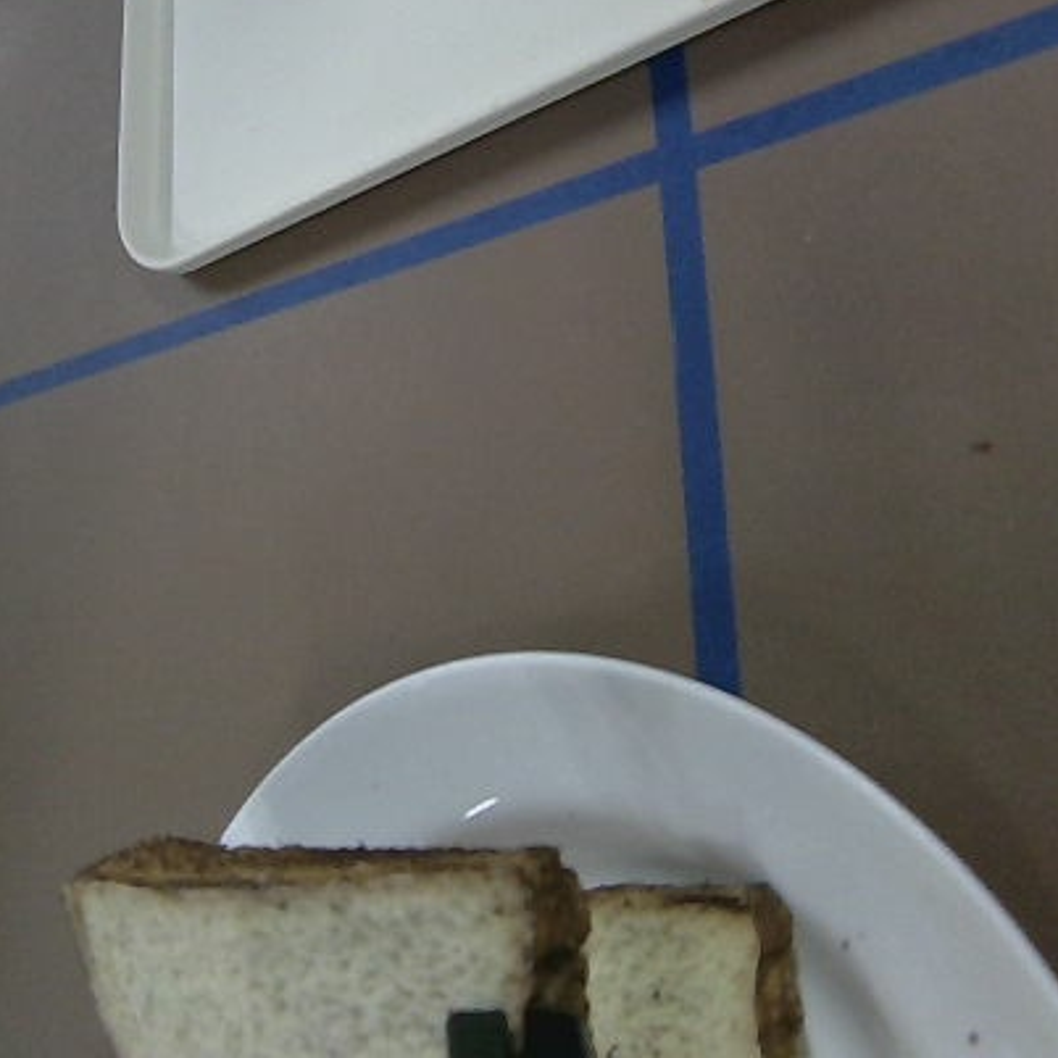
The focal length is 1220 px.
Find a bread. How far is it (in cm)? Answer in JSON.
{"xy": [219, 951], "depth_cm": 15.2}
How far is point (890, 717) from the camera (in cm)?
24.5
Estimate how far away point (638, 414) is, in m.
0.30
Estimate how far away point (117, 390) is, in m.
0.44
